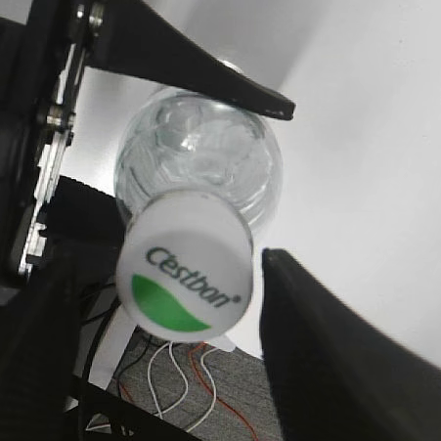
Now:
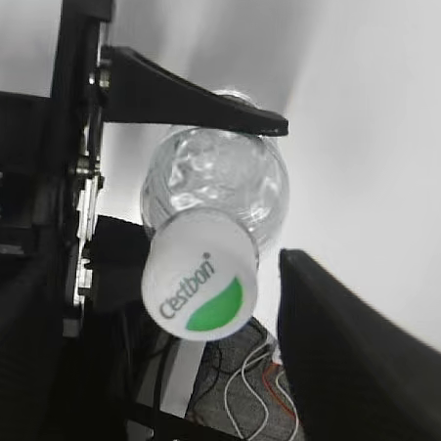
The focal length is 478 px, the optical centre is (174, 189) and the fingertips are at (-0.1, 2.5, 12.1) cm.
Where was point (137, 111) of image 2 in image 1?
[130, 64]
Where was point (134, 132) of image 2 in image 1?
[113, 85]
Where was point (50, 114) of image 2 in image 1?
[23, 47]
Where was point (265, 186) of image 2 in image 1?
[259, 171]
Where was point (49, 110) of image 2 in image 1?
[22, 41]
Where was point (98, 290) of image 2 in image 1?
[51, 262]
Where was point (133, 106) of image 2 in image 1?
[127, 55]
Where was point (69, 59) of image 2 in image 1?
out of view
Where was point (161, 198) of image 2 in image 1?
[140, 167]
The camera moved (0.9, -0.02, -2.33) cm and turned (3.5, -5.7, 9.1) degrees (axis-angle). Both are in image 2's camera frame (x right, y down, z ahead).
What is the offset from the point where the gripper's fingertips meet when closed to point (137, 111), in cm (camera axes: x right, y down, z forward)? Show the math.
In image 1: (130, 64)
Lens distortion: small
With the camera's turn undone = (130, 64) rotated by (-3.5, 5.7, -9.1) degrees = (161, 100)
Parallax in x = 161 - 137 = 24 px
Pixels from centre = 161 - 174 = -13 px
Depth = (focal length × move right - pixels from centre × move ahead) / parallax = (478 × 0.9 - (-13) × (-2.33)) / 24 = (430.2 - 30.29) / 24 = 399.91 / 24 = 16.7 cm
Right of the camera = (x - centre x) × depth / focal length = (137 - 174) × 16.7 / 478 = -1.3 cm
Down from the camera = (y - centre y) × depth / focal length = (111 - 189) × 16.7 / 478 = -2.7 cm
From the fingertips = (right, down, depth) - fingertips = (-1.3, -2.7, 16.7) - (-0.1, 2.5, 12.1) = (-1.2, -5.2, 4.6) cm
Between the fingers? no
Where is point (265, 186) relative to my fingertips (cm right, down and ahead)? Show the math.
In image 1: (259, 171)
Lens distortion: small
With the camera's turn undone = (259, 171) rotated by (-3.5, 5.7, -9.1) degrees = (307, 183)
Parallax in x = 307 - 265 = 42 px
Pixels from centre = 307 - 174 = 133 px
Depth = (focal length × move right - pixels from centre × move ahead) / parallax = (478 × 0.9 - 133 × (-2.33)) / 42 = (430.2 - (-309.89)) / 42 = 740.09 / 42 = 17.6 cm
Right of the camera = (x - centre x) × depth / focal length = (265 - 174) × 17.6 / 478 = 3.4 cm
Down from the camera = (y - centre y) × depth / focal length = (186 - 189) × 17.6 / 478 = -0.1 cm
From the fingertips = (right, down, depth) - fingertips = (3.4, -0.1, 17.6) - (-0.1, 2.5, 12.1) = (3.5, -2.6, 5.5) cm
Between the fingers? no
